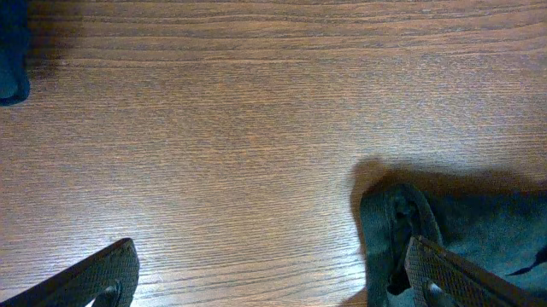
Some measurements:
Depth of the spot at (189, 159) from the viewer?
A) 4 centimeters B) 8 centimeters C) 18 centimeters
C)

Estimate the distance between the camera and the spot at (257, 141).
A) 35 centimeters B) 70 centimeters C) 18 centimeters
C)

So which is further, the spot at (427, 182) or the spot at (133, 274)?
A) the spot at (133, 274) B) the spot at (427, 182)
B)

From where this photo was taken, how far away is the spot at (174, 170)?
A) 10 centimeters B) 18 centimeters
B)

